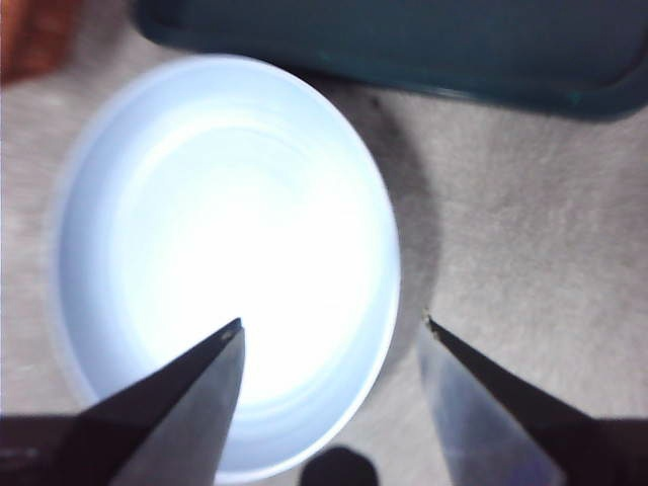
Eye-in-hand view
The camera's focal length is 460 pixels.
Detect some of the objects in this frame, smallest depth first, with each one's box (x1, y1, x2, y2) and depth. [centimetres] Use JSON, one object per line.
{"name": "dark green tray", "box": [134, 0, 648, 118], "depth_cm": 18.1}
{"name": "white bowl", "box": [54, 56, 400, 483], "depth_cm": 25.0}

